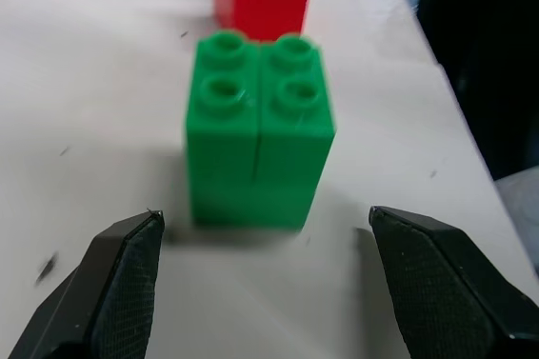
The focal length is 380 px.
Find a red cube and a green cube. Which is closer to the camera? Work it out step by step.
Red cube: at (262, 2), depth ≈ 13.3 cm
Green cube: at (253, 130), depth ≈ 7.7 cm
Depths: 7.7 < 13.3
Closer: green cube
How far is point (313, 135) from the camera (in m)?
0.077
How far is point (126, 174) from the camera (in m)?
0.110
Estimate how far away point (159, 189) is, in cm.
10.8
